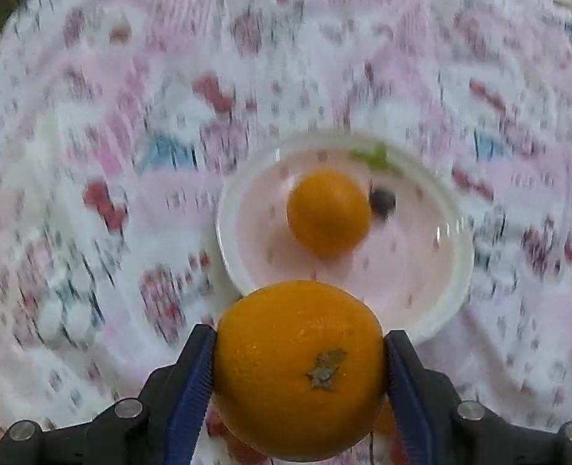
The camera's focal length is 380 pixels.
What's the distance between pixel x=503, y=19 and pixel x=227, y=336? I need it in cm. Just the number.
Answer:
68.8
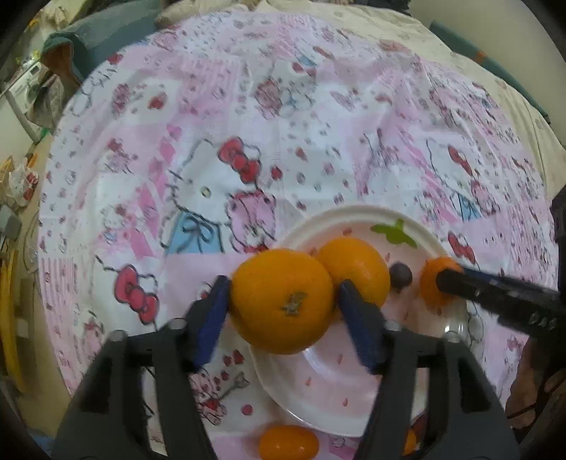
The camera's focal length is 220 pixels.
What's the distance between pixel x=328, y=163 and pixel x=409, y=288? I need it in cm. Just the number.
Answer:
14.5
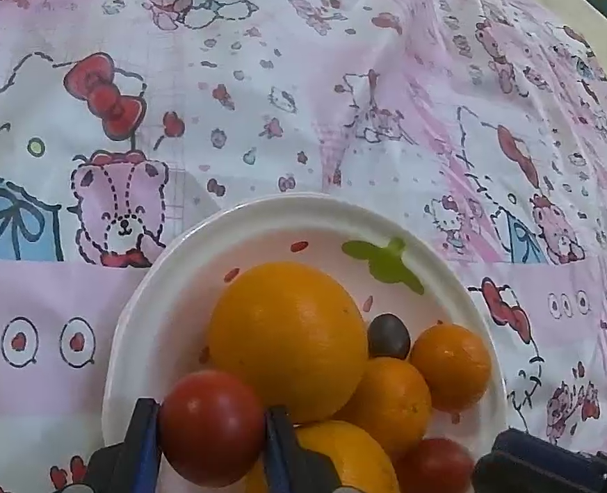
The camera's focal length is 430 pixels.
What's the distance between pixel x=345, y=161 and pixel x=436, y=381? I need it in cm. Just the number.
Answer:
12.9
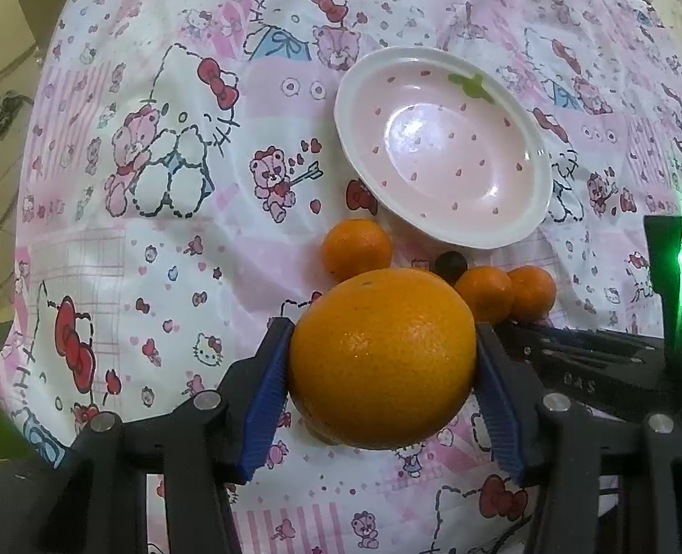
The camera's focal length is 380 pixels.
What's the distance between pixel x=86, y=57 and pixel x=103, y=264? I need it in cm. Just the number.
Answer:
20.5
